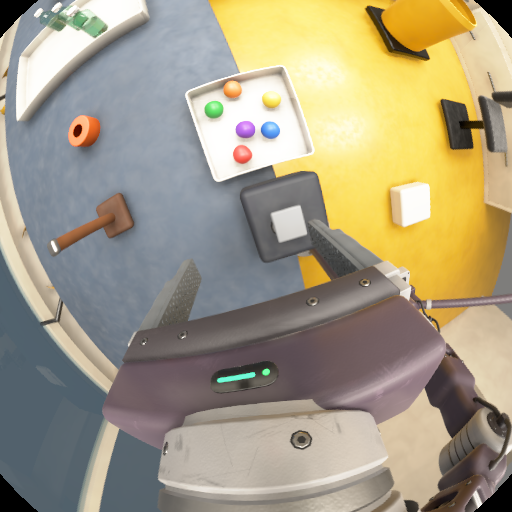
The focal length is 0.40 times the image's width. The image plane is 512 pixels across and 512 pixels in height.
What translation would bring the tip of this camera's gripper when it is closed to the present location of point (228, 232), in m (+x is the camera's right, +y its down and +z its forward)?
(-0.063, -0.053, 0.300)

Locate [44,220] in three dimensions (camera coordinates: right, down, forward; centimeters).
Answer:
(-73.4, -12.3, 41.8)

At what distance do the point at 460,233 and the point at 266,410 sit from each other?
9.186 ft

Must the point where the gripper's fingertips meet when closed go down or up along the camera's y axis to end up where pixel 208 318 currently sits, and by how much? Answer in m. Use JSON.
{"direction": "down", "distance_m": 0.029}

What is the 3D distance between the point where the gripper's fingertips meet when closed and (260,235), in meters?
0.211

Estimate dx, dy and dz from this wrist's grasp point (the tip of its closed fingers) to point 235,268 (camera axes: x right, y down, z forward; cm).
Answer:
(-5.0, 3.7, 34.0)

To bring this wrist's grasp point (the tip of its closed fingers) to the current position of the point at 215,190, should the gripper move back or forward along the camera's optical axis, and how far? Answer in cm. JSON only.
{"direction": "forward", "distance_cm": 25.7}

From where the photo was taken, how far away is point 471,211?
1.377m

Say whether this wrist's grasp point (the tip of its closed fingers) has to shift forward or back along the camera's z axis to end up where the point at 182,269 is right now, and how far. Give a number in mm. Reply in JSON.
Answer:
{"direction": "back", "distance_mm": 21}

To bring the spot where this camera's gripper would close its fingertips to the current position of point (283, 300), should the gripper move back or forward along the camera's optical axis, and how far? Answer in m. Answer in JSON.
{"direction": "back", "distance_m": 0.113}

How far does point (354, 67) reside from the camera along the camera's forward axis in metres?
0.896

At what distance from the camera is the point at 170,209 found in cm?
45.3

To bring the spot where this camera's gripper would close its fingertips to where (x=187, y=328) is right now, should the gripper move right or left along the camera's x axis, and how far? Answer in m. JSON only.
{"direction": "left", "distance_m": 0.024}

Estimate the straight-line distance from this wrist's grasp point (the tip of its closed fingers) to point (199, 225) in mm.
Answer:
325

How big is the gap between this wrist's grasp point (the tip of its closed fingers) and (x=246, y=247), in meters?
0.319

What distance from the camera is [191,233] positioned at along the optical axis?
481mm

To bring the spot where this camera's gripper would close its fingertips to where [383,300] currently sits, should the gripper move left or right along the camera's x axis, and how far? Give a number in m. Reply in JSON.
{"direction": "right", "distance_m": 0.045}

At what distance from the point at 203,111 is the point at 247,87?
0.113 metres

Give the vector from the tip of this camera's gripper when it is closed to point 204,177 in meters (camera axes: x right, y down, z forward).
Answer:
(-0.114, -0.175, 0.243)

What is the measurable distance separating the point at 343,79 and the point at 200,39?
4.078 ft
